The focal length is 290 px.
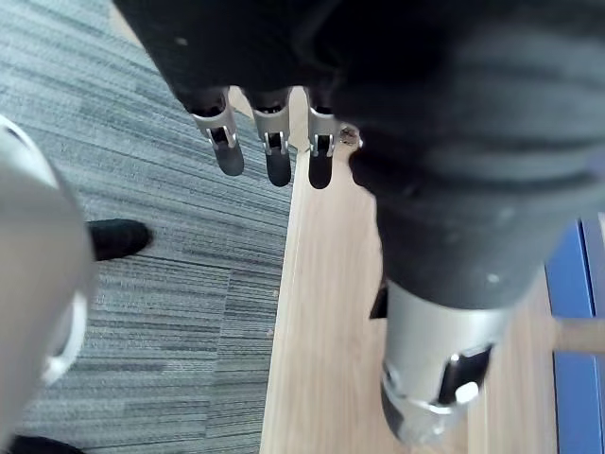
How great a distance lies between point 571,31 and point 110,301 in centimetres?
63.0

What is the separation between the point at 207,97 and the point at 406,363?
11.0 centimetres

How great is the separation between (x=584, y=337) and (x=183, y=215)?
2.183 ft

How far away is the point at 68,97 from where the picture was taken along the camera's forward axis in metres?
0.525

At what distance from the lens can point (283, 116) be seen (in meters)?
0.158

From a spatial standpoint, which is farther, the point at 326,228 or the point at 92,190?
the point at 326,228

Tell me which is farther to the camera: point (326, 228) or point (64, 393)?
point (326, 228)

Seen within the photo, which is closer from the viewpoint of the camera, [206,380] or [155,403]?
[155,403]

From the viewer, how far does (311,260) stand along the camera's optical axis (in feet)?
2.150

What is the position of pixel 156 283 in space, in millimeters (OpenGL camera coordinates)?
(-297, -93, -550)

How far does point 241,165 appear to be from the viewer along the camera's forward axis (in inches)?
7.00

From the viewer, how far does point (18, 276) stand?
146 millimetres

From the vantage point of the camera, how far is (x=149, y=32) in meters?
0.062

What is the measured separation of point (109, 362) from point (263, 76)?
602 millimetres

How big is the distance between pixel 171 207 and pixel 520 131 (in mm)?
629

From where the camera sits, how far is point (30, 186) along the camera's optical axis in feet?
0.552

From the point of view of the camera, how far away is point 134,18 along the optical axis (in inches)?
2.38

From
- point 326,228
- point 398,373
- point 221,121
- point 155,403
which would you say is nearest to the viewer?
point 398,373

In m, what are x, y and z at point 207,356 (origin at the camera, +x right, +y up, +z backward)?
(-0.208, -0.243, -0.574)

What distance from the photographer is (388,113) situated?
0.159 ft

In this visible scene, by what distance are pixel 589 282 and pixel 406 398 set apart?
38.2cm

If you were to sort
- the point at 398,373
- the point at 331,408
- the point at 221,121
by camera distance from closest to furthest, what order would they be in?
the point at 398,373, the point at 221,121, the point at 331,408

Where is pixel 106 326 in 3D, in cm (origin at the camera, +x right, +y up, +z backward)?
(-35.8, -16.0, -50.1)
